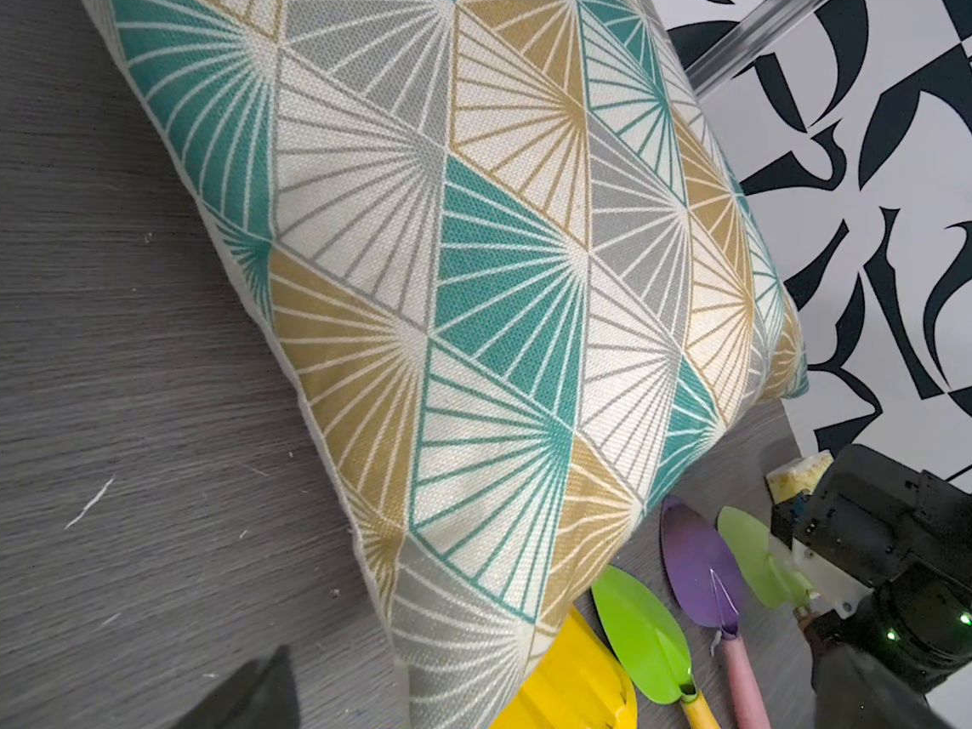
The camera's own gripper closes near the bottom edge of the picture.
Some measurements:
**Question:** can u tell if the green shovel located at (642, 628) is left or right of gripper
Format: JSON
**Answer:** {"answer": "right"}

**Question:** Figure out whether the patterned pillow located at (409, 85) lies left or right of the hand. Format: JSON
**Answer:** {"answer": "left"}

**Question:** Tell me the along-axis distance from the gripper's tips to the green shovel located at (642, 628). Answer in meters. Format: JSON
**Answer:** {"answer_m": 0.234}

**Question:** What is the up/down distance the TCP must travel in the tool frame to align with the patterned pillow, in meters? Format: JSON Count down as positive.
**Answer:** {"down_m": -0.080}

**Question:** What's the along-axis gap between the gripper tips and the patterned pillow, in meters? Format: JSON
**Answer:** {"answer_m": 0.209}

